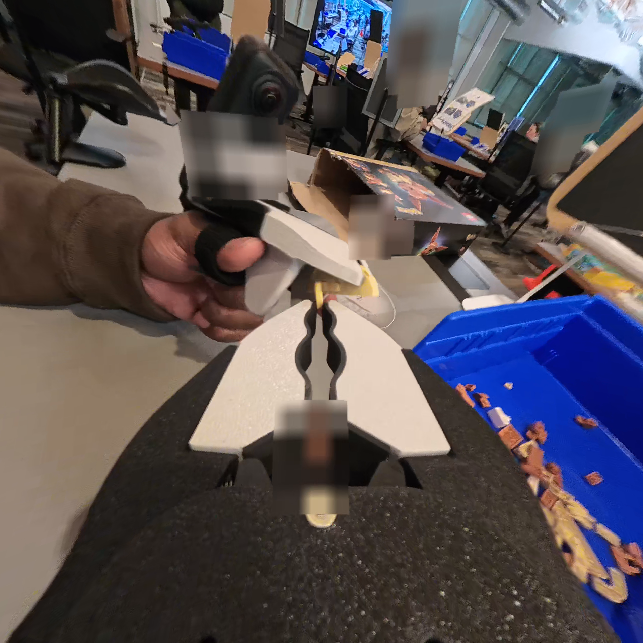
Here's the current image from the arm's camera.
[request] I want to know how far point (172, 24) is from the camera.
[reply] The camera is 147.5 cm from point (172, 24).
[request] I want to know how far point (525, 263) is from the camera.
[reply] The camera is 330.9 cm from point (525, 263).
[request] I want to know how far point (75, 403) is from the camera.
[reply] The camera is 18.9 cm from point (75, 403).
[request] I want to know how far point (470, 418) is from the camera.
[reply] The camera is 7.2 cm from point (470, 418).
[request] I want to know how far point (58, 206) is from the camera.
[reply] The camera is 19.4 cm from point (58, 206).
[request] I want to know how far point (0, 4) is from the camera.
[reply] The camera is 149.0 cm from point (0, 4).
